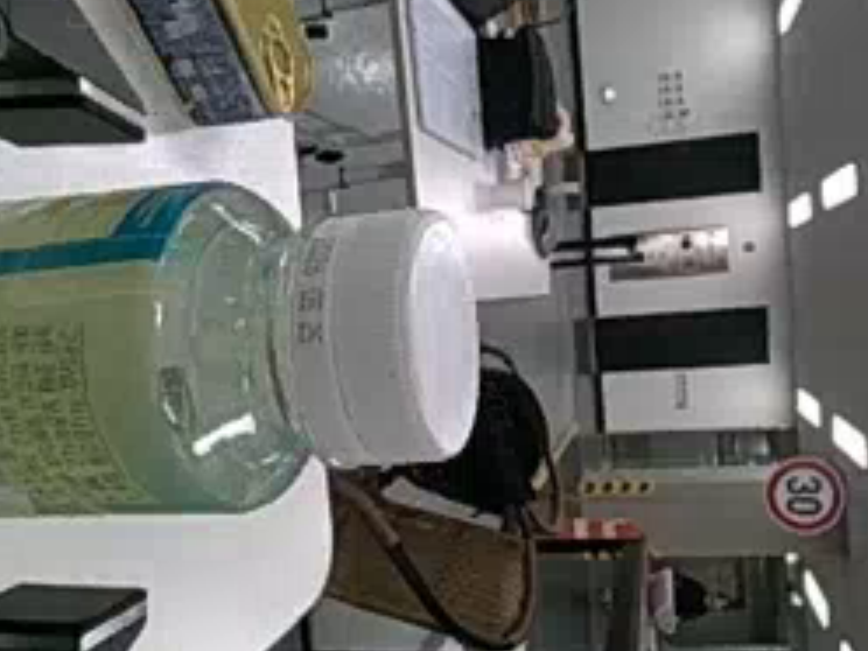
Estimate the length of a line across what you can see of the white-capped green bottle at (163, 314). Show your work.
Physical span ~ 4.8 cm
Opposite edges: (160, 191), (168, 509)
Apparent span = sqrt((168 - 160)**2 + (509 - 191)**2) = 318 px
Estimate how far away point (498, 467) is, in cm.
153.7
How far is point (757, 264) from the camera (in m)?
7.405
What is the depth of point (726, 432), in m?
7.751
